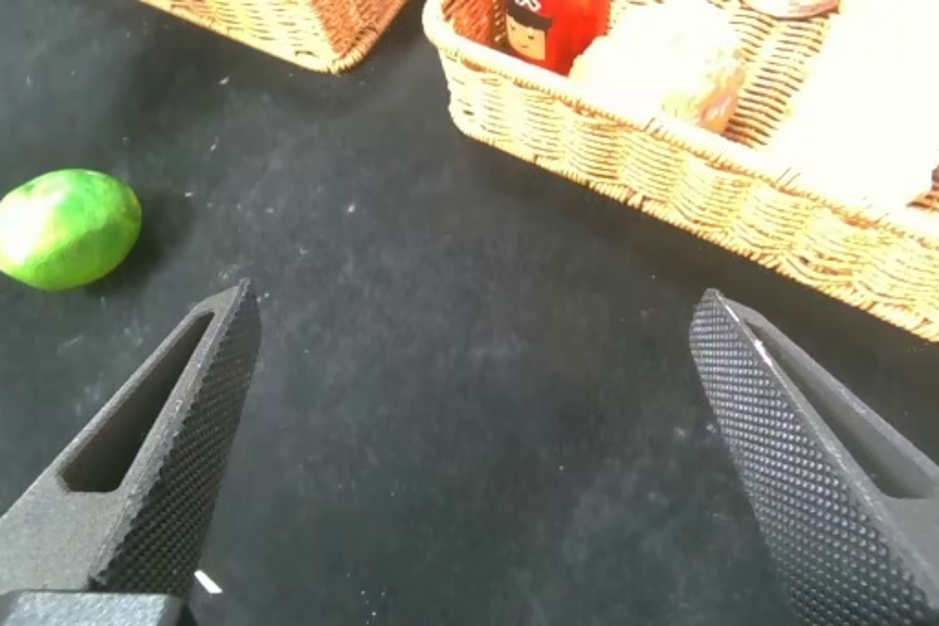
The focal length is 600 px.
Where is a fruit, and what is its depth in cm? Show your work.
Position in the image: (65, 228)
Endpoints: (65, 169), (65, 290)
Size in pixels = 290 - 169 = 121 px
True size ≈ 6.9 cm
Depth = focal length * true size / size in pixels = 600 * 6.9 / 121 = 34.2 cm
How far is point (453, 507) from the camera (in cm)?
27.1
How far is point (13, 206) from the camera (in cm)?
32.8
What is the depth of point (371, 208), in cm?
34.4
